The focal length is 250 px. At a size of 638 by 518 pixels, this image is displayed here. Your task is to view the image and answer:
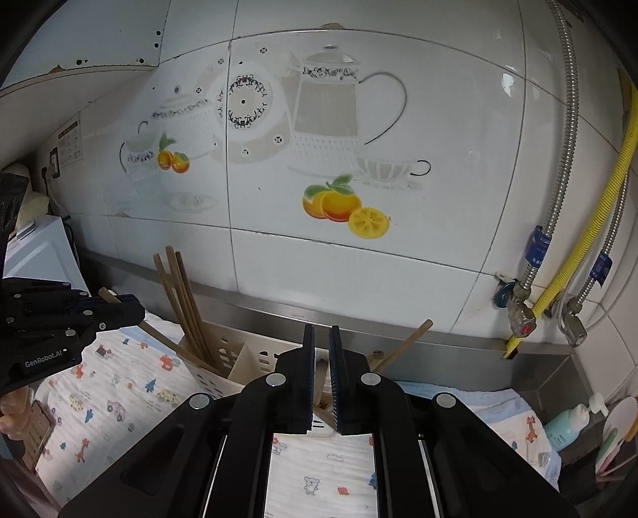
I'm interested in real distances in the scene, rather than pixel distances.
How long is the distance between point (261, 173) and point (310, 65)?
13.6cm

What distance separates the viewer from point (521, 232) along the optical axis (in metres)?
0.220

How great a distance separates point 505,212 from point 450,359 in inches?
9.02

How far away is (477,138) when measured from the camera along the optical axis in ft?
0.609

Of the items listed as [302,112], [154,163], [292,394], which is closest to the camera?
[292,394]

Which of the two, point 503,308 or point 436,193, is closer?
point 436,193

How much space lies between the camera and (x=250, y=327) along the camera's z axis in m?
0.368

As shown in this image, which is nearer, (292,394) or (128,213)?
(292,394)

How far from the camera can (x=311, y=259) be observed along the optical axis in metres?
0.311

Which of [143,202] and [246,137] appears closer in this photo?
[246,137]

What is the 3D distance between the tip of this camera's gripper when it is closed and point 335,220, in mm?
175

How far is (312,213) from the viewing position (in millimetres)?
276

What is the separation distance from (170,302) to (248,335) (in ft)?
0.319

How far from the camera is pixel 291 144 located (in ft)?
0.780

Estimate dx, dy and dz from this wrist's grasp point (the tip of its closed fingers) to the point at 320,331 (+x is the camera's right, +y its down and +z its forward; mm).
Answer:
(2, 49, 208)

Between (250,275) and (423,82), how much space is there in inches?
12.97

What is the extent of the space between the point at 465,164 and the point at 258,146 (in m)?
0.226

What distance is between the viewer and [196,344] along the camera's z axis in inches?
10.16

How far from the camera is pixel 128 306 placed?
0.451ft

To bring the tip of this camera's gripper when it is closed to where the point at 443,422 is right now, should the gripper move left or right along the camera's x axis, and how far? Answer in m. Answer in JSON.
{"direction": "right", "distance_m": 0.033}

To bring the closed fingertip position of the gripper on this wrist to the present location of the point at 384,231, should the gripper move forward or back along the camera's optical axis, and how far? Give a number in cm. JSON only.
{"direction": "forward", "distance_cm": 13.9}

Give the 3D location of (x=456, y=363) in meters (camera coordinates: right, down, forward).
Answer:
(0.218, 0.145, 0.322)

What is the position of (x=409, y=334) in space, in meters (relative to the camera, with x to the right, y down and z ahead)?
(0.130, 0.090, 0.325)

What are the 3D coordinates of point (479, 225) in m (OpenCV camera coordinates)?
(0.185, -0.052, 0.234)

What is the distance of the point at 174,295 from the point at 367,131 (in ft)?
0.882

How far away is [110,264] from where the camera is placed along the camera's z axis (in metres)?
0.404

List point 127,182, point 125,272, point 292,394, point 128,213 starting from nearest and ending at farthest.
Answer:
point 292,394 < point 127,182 < point 128,213 < point 125,272
